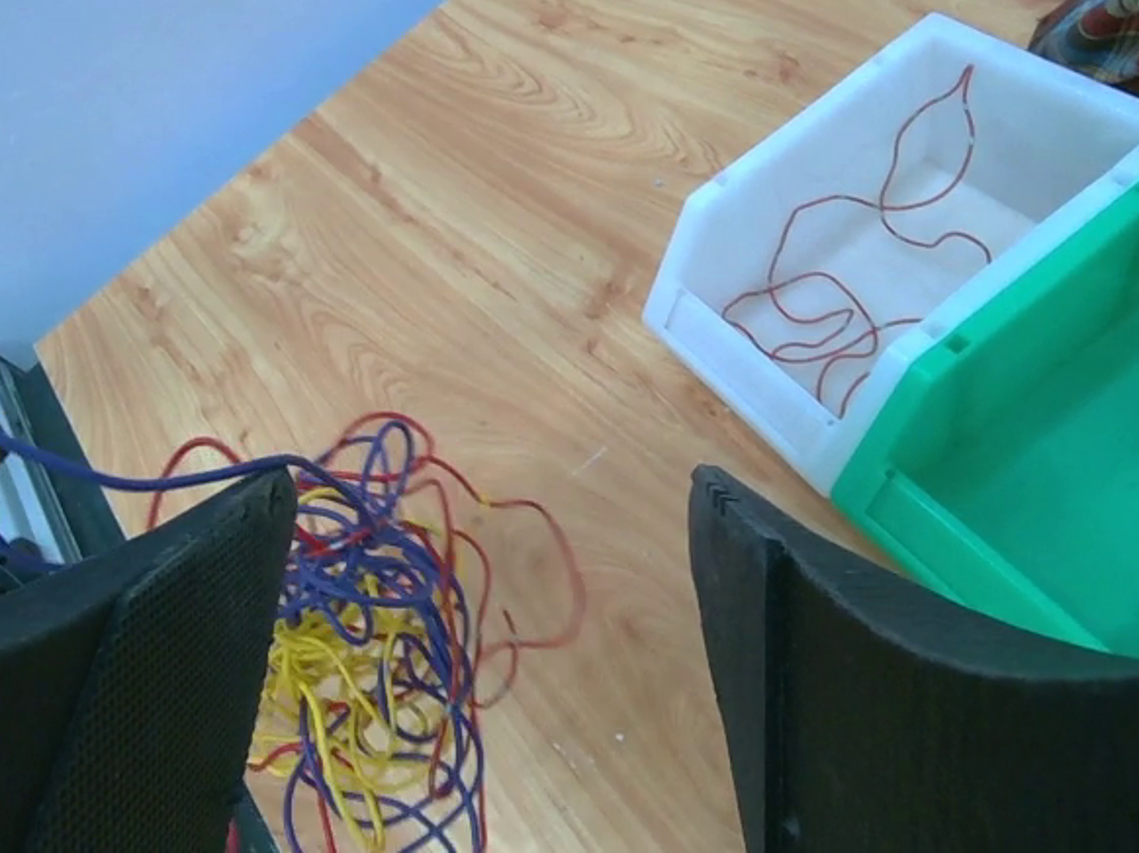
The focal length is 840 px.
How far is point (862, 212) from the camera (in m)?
0.414
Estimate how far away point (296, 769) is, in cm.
36.6
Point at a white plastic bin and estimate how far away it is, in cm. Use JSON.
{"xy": [1067, 137], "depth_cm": 33.6}
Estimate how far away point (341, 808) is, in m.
0.348
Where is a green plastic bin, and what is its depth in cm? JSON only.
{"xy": [1102, 480], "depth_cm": 31.7}
